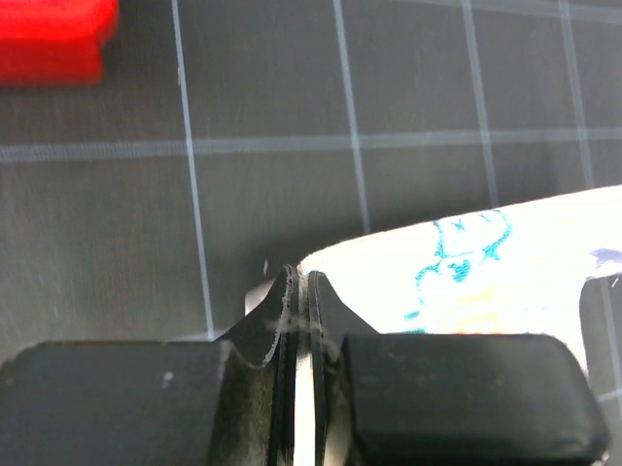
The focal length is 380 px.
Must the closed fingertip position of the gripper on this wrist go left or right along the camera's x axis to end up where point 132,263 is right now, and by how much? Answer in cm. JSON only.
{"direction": "left", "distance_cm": 9.2}

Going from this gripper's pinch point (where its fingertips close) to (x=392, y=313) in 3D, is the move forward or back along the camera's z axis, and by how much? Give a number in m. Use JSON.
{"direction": "forward", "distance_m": 0.031}

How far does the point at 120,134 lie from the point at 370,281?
6.02 inches

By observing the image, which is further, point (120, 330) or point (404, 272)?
point (120, 330)

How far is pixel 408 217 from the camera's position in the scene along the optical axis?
0.844ft

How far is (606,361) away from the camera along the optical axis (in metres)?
0.309

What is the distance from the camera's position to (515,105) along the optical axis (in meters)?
0.296

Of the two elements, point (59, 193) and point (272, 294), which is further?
point (59, 193)

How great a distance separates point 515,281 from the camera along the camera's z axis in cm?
21.3

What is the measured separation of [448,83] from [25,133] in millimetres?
265

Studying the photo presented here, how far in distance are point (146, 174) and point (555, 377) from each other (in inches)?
8.33

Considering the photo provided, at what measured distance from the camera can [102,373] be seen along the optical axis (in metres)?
0.032

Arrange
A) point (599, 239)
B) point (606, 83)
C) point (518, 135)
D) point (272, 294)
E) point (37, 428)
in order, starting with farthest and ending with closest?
point (606, 83) > point (518, 135) > point (599, 239) > point (272, 294) > point (37, 428)

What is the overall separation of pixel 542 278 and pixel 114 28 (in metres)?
0.278

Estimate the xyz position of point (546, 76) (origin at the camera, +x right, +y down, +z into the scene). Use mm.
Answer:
(192, -130, 309)

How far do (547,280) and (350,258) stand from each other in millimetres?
144

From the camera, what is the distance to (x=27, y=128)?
0.623 feet

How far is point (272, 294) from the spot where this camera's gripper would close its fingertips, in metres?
0.035

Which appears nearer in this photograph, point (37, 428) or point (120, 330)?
point (37, 428)

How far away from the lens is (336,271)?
0.503ft

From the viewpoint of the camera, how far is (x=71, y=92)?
19.7 cm

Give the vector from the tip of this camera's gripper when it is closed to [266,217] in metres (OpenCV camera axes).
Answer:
(-0.023, -0.028, 0.077)

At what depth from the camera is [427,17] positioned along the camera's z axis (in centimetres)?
27.4

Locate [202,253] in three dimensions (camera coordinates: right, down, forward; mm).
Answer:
(-61, 10, 213)

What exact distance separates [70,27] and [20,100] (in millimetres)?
80

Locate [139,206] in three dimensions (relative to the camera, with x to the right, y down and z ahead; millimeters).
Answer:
(-93, -16, 204)

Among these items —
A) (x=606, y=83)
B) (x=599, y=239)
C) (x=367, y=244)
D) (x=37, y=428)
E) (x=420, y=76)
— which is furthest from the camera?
(x=606, y=83)
